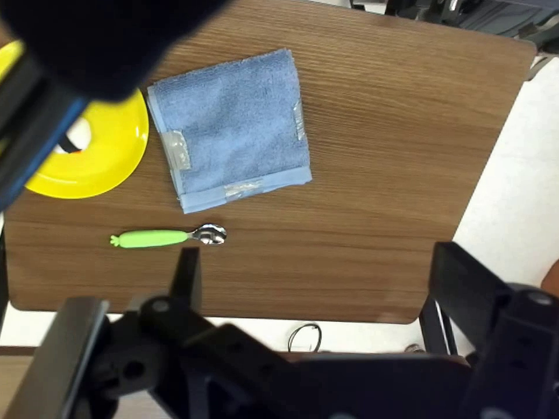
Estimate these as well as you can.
**Depth reading at the surface at column 368, row 187?
a: 130 cm
b: 60 cm**
b

**Compare the surface at column 173, row 348 with the surface at column 34, row 272: which one is closer to the camera?
a: the surface at column 34, row 272
b: the surface at column 173, row 348**
b

**Which object, the surface at column 521, row 114 or the surface at column 359, row 85, has more distance to the camera?
a: the surface at column 359, row 85
b: the surface at column 521, row 114**
b

**Need depth of the surface at column 450, row 41 from the camera.
a: 37 cm
b: 53 cm**
b

**Measure how far the surface at column 359, row 85 and the surface at column 368, row 187 are from each other.
a: 22 cm
b: 14 cm**
b

